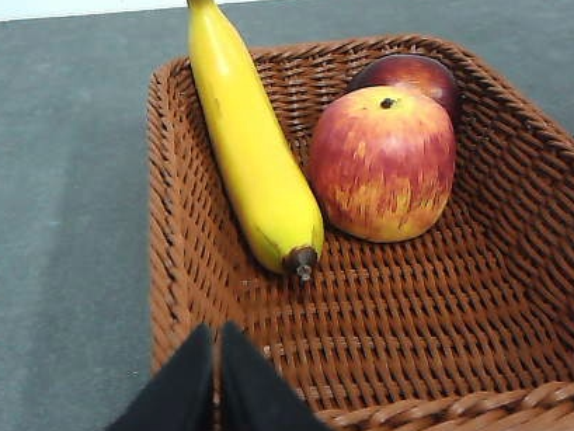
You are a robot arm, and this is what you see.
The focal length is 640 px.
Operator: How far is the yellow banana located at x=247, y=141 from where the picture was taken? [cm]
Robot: About 32.3 centimetres
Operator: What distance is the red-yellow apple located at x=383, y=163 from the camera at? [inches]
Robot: About 11.4 inches
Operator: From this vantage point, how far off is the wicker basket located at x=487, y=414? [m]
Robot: About 0.180 metres
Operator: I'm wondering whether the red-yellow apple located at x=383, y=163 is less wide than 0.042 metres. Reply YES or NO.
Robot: NO
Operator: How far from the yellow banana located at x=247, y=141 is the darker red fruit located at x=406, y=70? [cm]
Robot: About 9.8 centimetres
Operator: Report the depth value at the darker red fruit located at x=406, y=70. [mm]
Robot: About 345 millimetres
